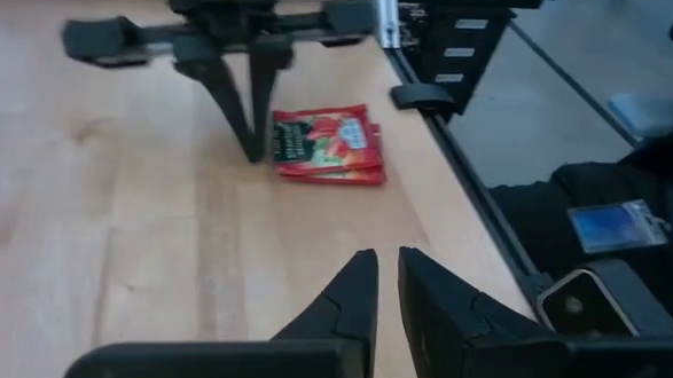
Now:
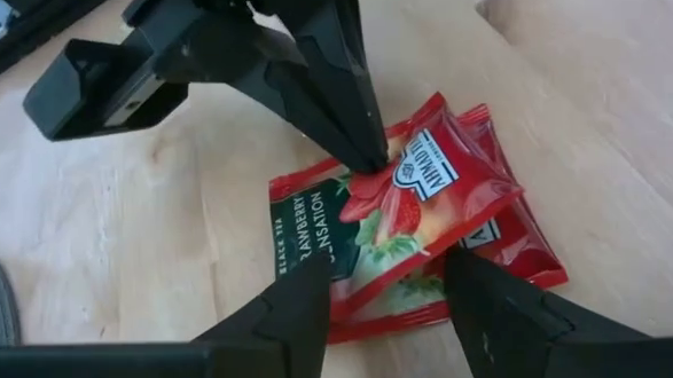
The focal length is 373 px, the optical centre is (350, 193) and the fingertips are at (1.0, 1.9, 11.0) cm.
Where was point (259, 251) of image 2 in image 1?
[153, 229]
